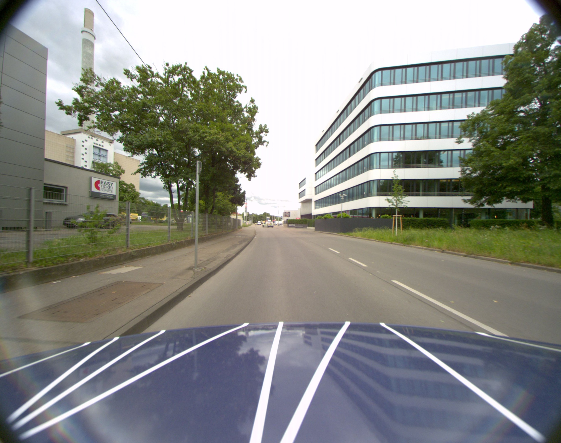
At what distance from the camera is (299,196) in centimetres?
6933

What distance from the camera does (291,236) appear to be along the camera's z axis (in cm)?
2296

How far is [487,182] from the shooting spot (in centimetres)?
1421

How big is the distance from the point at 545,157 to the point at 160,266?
852 inches

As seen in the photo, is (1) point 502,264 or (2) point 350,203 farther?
(2) point 350,203

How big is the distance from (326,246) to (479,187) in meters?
13.2

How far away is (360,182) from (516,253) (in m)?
22.8

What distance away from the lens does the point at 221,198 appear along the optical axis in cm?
2445

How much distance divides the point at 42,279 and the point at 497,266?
1280cm

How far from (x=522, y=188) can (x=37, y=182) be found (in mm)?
32146

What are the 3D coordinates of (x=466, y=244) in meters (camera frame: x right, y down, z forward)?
(8.24, 0.94, 8.77)

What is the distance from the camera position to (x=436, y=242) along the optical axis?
10808mm

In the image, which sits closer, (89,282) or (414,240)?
(89,282)

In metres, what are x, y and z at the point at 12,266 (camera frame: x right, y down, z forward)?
(-5.53, 0.88, 4.05)

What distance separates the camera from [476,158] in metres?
15.6

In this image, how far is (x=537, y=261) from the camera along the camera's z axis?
20.7ft

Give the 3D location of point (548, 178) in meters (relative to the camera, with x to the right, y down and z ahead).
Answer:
(15.96, -2.72, 11.79)

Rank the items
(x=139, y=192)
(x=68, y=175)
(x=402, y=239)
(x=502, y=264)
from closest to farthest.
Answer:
(x=502, y=264), (x=402, y=239), (x=68, y=175), (x=139, y=192)

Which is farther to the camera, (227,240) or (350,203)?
(350,203)

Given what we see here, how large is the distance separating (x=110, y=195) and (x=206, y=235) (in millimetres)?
15080

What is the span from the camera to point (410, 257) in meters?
8.73

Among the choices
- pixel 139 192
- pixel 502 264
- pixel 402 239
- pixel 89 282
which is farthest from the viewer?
pixel 139 192

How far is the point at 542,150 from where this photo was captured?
12.2m
